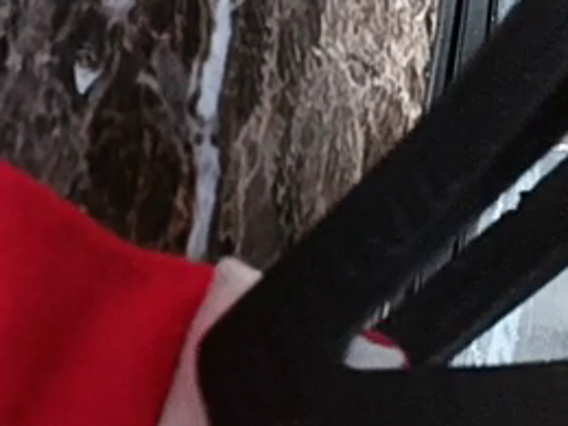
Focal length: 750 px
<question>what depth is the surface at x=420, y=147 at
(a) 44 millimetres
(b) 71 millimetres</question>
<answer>(b)</answer>
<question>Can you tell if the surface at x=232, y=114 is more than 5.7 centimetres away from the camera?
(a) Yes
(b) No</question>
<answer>(a)</answer>
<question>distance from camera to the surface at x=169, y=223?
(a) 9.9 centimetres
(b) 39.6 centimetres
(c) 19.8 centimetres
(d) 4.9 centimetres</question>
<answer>(a)</answer>
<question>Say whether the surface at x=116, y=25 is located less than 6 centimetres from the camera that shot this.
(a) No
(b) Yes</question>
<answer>(a)</answer>
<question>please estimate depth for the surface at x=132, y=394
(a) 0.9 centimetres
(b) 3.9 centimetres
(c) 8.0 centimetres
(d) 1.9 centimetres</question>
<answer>(c)</answer>
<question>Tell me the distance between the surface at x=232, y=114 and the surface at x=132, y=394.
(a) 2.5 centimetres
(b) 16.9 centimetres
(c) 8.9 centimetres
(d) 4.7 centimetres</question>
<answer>(d)</answer>
